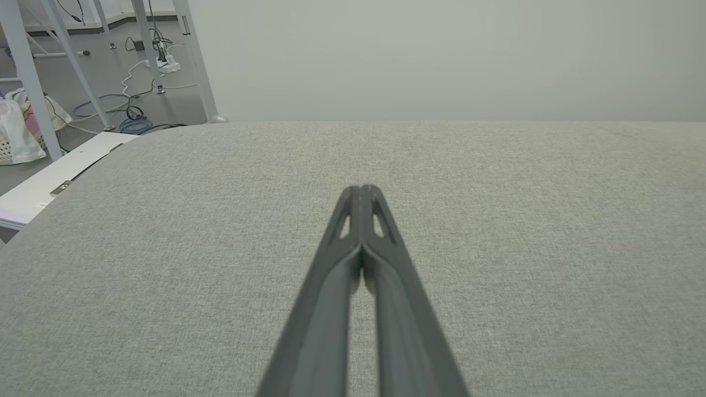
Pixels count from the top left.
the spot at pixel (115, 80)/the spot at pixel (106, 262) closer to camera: the spot at pixel (106, 262)
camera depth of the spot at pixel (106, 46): 2.14 metres
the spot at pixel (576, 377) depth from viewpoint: 0.20 metres
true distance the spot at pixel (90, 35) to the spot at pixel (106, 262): 3.06 metres
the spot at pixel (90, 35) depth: 2.34 metres
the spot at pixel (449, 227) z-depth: 0.28 metres
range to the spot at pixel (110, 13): 2.43 metres
